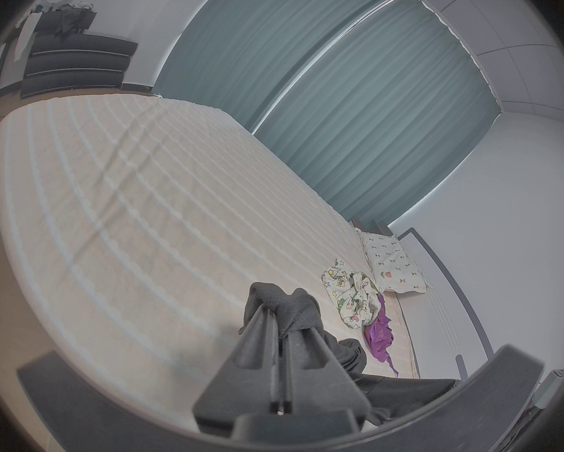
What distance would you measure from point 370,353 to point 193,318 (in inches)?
24.55

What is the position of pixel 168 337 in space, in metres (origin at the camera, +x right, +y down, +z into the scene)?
(-0.169, 0.169, 0.188)

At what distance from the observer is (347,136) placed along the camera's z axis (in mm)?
1373

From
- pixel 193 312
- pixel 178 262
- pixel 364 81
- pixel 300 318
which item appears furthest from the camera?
pixel 364 81

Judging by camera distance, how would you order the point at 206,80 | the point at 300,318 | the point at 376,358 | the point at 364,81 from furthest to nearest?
the point at 206,80
the point at 364,81
the point at 376,358
the point at 300,318

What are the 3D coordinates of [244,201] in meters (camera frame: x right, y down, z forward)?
(-0.129, -0.083, 0.554)

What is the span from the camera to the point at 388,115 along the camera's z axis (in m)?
1.186

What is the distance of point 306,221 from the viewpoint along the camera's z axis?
2.706ft

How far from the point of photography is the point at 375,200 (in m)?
1.640

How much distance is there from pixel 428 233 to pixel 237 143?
169.3cm

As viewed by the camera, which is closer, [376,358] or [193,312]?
[193,312]

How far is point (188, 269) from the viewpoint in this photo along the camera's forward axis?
0.281m

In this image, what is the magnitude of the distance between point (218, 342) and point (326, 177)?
164.5 cm

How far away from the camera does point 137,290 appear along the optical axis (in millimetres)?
194

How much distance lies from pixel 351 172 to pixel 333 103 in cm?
68.2

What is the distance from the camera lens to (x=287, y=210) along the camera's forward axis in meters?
0.745

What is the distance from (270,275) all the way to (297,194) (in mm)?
667

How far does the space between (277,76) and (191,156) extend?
138.1 cm

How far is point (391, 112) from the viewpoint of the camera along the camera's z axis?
116.3 centimetres

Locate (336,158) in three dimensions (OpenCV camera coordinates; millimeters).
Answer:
(536, -657, 1503)

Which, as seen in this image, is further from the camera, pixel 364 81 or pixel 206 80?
pixel 206 80

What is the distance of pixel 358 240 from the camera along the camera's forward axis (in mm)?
1341
